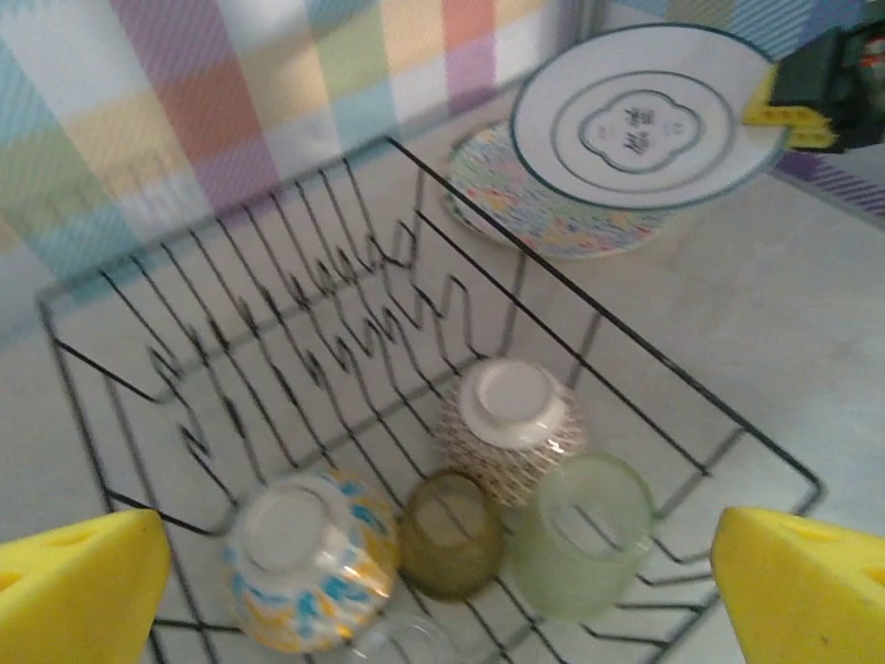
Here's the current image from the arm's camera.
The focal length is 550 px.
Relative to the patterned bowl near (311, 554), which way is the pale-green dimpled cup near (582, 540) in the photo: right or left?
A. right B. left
A. right
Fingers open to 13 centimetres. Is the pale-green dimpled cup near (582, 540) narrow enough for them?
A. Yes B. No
A. Yes
